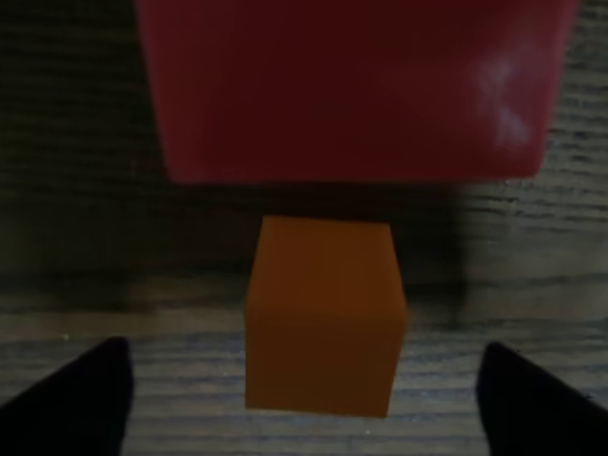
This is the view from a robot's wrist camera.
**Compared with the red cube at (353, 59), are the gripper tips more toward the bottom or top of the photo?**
Bottom.

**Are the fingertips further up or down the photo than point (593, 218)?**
Down.

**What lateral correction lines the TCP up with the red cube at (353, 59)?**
Right: 0.7 cm.

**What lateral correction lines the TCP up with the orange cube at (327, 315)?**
Right: 0.5 cm.

